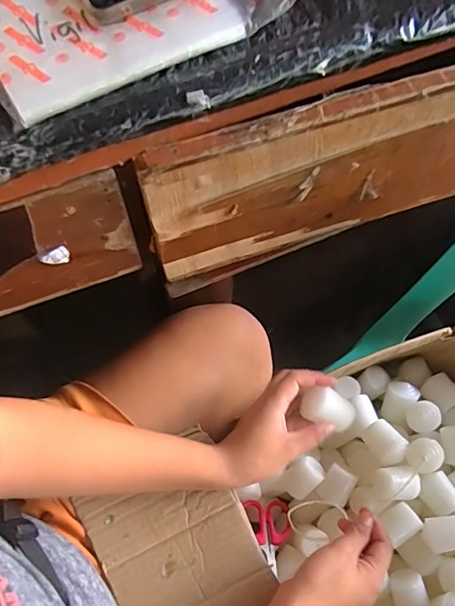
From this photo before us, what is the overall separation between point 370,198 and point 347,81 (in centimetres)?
11.1

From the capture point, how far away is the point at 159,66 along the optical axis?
0.379 meters

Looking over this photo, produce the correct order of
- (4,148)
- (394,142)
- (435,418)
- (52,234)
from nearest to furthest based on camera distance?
(4,148)
(52,234)
(394,142)
(435,418)

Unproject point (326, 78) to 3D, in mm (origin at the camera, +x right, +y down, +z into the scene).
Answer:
(81, -164, 415)

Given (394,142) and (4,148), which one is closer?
(4,148)

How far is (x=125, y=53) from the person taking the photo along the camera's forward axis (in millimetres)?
378

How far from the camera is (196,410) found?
457mm

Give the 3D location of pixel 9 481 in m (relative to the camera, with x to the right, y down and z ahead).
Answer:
(-0.169, 0.144, 0.332)

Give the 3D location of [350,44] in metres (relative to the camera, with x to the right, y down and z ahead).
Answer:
(0.095, -0.181, 0.400)

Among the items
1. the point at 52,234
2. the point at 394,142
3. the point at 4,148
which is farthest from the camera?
the point at 394,142

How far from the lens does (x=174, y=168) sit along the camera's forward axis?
1.281ft

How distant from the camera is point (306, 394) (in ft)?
1.405

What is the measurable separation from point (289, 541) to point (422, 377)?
273 mm

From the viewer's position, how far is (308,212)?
47.5 centimetres

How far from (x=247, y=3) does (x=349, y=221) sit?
0.678 ft

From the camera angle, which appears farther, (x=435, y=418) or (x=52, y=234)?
(x=435, y=418)

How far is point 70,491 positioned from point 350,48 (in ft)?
1.360

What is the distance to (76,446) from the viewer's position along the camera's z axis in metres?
0.355

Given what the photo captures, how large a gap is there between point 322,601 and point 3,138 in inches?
16.41

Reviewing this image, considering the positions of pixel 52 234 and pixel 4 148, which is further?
pixel 52 234

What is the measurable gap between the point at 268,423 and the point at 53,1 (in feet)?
1.172

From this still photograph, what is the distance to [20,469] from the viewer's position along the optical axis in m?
0.332

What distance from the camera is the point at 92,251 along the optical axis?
43.1 cm
